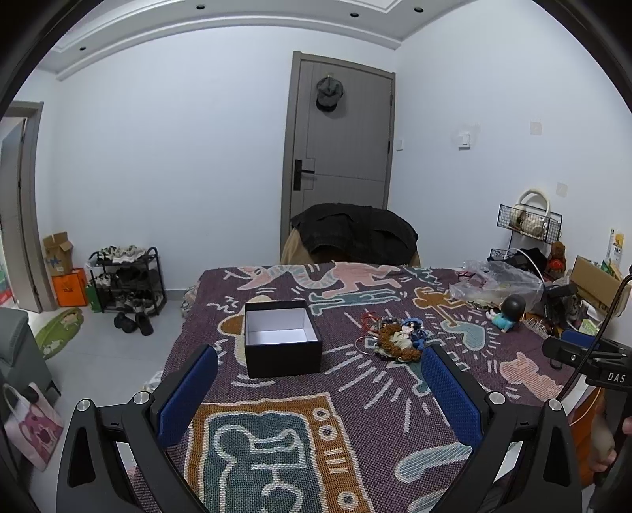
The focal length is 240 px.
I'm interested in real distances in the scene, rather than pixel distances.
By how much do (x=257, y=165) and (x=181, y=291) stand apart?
1.193m

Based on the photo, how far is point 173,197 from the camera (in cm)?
153.4

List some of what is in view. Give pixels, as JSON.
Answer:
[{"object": "open black box", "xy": [281, 337]}]

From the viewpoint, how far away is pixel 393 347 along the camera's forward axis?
0.365m

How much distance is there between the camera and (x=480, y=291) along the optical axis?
1.747ft

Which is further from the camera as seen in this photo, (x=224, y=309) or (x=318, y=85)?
(x=318, y=85)

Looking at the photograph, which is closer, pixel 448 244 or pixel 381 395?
pixel 381 395

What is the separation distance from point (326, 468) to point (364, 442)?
0.055 m

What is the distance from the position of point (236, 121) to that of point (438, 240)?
5.334 feet

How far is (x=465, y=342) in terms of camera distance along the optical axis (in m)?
0.404

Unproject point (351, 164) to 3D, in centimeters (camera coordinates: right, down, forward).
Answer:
(26.2, -87.3, 177.9)

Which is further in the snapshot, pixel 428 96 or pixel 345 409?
pixel 428 96

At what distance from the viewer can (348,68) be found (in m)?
1.423

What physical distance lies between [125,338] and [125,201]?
105.6cm

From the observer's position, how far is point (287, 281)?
0.618m

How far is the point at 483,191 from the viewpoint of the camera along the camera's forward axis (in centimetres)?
97.9

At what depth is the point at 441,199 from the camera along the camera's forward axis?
1318mm

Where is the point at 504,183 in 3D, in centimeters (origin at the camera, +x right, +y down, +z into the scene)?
(87.8, -43.0, 83.7)
